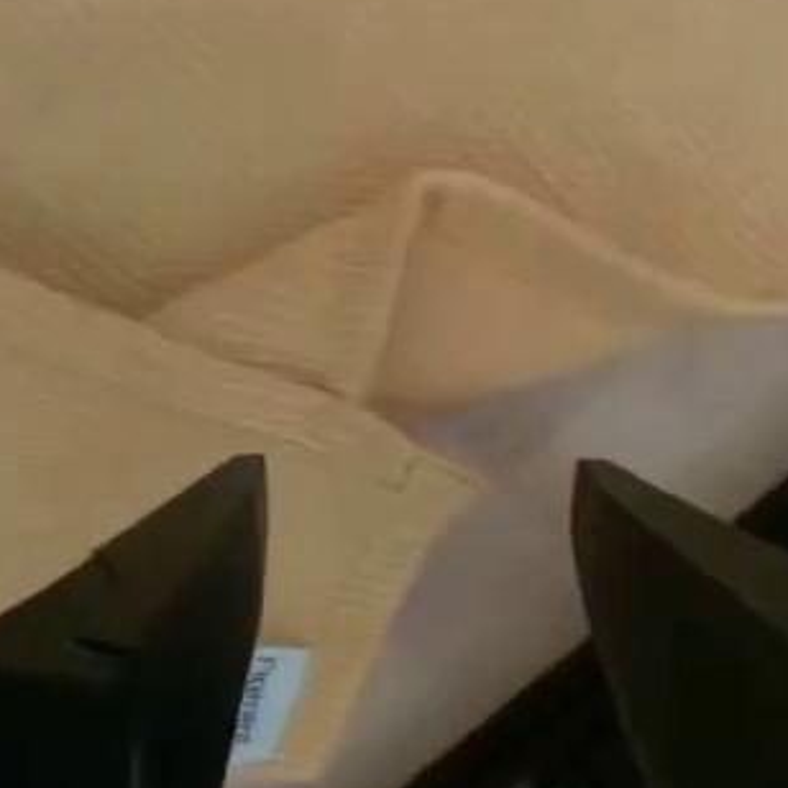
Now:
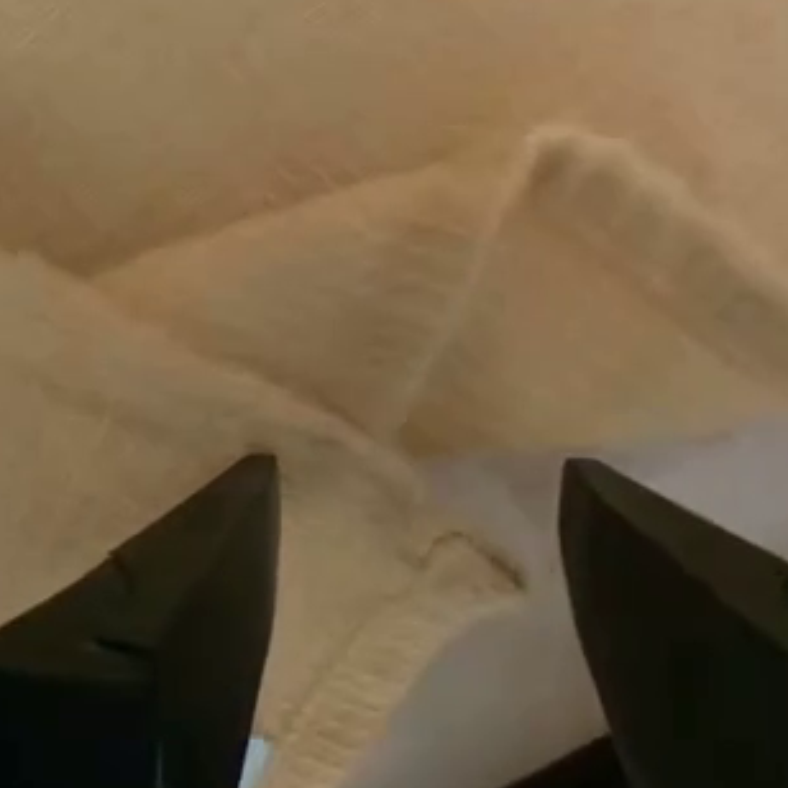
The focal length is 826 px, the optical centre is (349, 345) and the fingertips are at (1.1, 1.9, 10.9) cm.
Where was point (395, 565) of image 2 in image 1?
[381, 491]
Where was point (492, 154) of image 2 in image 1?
[395, 196]
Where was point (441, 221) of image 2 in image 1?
[378, 240]
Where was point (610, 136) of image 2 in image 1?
[469, 171]
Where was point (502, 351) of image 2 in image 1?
[429, 325]
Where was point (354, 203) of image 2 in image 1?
[316, 236]
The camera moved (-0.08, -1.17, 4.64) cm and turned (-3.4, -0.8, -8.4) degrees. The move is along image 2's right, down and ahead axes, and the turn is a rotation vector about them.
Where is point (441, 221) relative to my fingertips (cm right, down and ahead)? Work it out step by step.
Same point in image 1: (378, 240)
Lens distortion: small
Without the rotation = (378, 240) rotated by (3.4, 0.8, 8.4) degrees = (409, 196)
Shift in x = 409 − 441 = -32 px
Pixels from centre = 409 − 349 = 60 px
Depth = (focal length × move right − pixels from centre × move ahead) / shift = (826 × (-0.08) − 60 × 4.64) / (-32) = (-66.08 − 278.4) / (-32) = -344.48 / (-32) = 10.8 cm
Right of the camera = (x − centre x) × depth / focal length = (441 − 349) × 10.8 / 826 = 1.2 cm
Down from the camera = (y − centre y) × depth / focal length = (221 − 345) × 10.8 / 826 = -1.6 cm
From the fingertips = (right, down, depth) − fingertips = (1.2, -1.6, 10.8) − (1.1, 1.9, 10.9) = (0.1, -3.5, -0.1) cm
Would closing now pinch that exact spot? no
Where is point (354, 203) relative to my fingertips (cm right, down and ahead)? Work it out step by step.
Same point in image 1: (316, 236)
Lens distortion: small
Without the rotation = (316, 236) rotated by (3.4, 0.8, 8.4) degrees = (347, 183)
Shift in y = 183 − 203 = -20 px
Pixels from centre = 183 − 345 = -162 px
Depth = (focal length × move down − pixels from centre × move ahead) / shift = (826 × (-1.17) − (-162) × 4.64) / (-20) = (-966.42 − (-751.68)) / (-20) = -214.74 / (-20) = 10.7 cm
Right of the camera = (x − centre x) × depth / focal length = (354 − 349) × 10.7 / 826 = 0.1 cm
Down from the camera = (y − centre y) × depth / focal length = (203 − 345) × 10.7 / 826 = -1.8 cm
From the fingertips = (right, down, depth) − fingertips = (0.1, -1.8, 10.7) − (1.1, 1.9, 10.9) = (-1.0, -3.7, -0.2) cm
Would closing now pinch that exact spot? no
